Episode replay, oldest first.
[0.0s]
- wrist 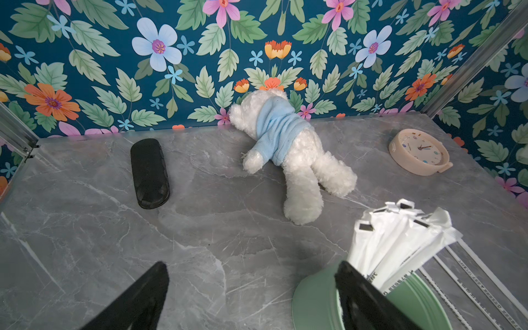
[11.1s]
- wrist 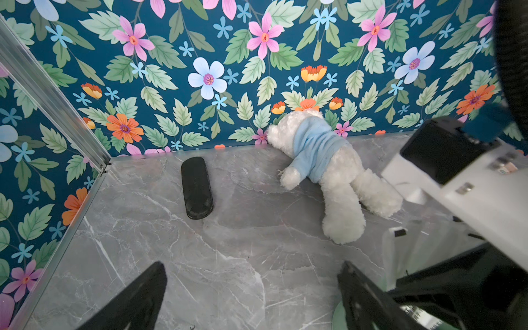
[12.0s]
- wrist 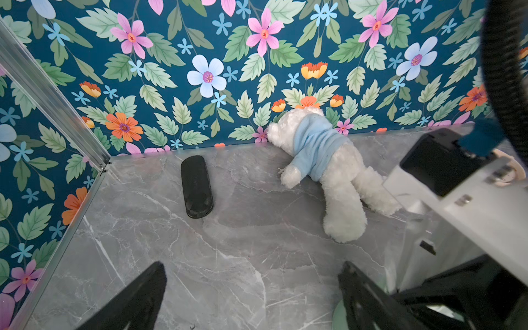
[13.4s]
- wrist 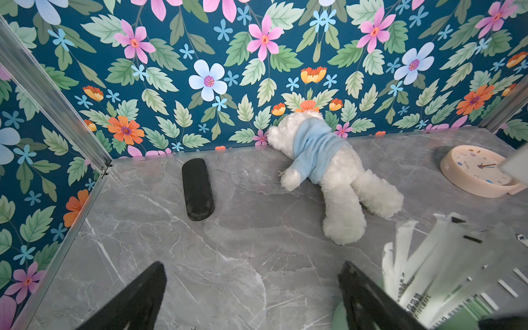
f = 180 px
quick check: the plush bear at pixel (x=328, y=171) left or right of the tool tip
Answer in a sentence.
To bring the tool in line with the plush bear at pixel (x=328, y=171), nudge it right.
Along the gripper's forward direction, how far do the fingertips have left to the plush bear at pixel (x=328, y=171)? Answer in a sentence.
The along-axis distance from the fingertips to the plush bear at pixel (x=328, y=171) works out to 10.4 inches.
